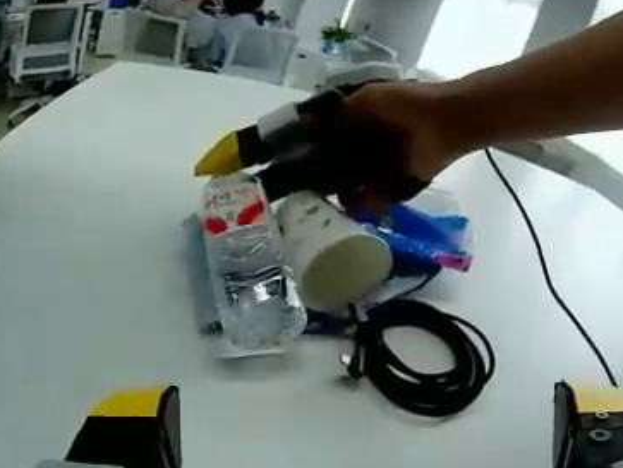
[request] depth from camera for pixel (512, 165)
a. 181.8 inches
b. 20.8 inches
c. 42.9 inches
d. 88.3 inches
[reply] c
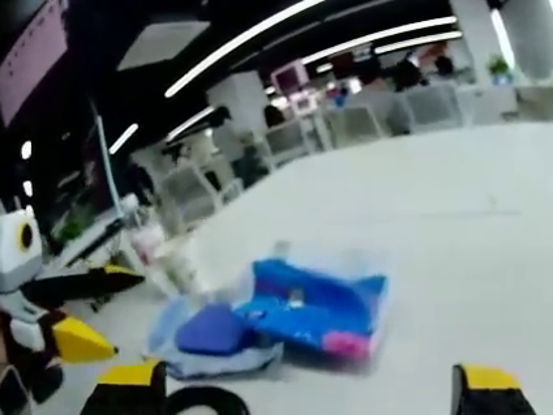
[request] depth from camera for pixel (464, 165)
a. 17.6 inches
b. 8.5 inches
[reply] a
